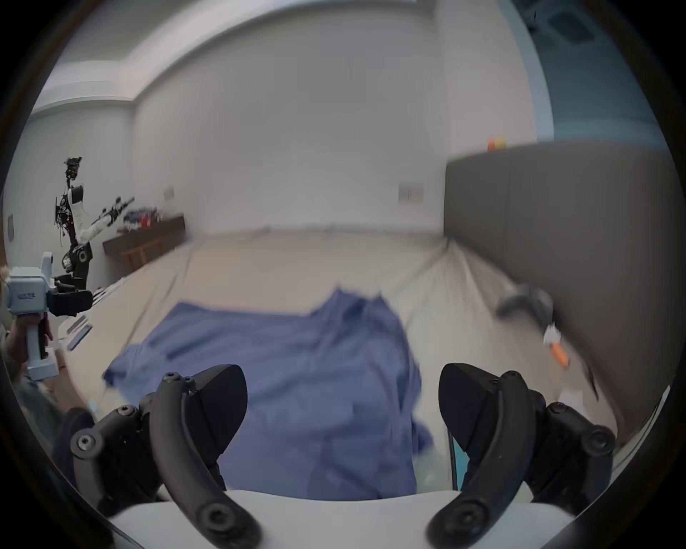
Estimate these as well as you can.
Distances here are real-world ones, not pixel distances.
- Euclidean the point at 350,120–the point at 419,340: 53.9 in
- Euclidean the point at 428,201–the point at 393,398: 52.3 in
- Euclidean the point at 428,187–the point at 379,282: 38.6 in
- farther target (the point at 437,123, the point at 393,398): the point at 437,123
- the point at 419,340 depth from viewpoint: 15.8 in
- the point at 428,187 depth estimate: 48.7 in
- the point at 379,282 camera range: 25.4 in
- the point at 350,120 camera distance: 43.3 in
